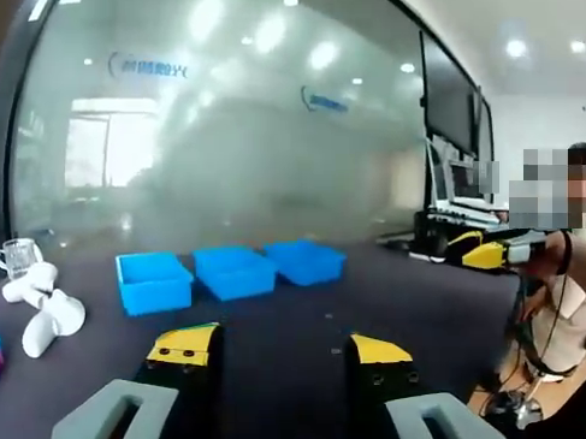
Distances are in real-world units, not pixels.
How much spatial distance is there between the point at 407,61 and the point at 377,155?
2.416ft

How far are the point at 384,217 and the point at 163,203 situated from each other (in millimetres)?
1000

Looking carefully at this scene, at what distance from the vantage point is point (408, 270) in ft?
2.004

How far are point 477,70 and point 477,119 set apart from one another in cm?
181.0

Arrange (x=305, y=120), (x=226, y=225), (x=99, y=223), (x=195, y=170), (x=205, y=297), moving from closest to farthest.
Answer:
(x=205, y=297) → (x=99, y=223) → (x=195, y=170) → (x=226, y=225) → (x=305, y=120)

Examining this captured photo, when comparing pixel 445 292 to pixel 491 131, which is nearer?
pixel 445 292

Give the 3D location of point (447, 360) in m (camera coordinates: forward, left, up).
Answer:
(0.241, -0.195, -0.176)

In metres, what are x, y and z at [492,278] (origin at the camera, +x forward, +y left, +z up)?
(0.517, -0.538, -0.157)

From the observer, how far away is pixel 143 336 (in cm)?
26.6

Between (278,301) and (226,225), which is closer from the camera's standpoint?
(278,301)

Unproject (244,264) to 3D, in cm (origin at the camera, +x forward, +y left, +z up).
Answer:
(53.9, 10.4, -9.6)

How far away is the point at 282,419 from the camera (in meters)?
0.173

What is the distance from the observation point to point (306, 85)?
0.844 m

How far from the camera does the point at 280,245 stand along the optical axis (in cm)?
63.0

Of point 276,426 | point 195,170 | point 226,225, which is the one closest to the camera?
point 276,426

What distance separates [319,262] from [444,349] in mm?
300

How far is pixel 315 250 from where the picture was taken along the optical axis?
2.016 ft

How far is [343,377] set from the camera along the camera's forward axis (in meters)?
0.234

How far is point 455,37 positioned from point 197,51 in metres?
2.233

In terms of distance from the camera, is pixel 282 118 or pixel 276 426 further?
pixel 282 118

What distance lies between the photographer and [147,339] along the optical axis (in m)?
0.261

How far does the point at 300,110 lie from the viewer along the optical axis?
845mm

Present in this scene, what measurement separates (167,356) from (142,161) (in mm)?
655
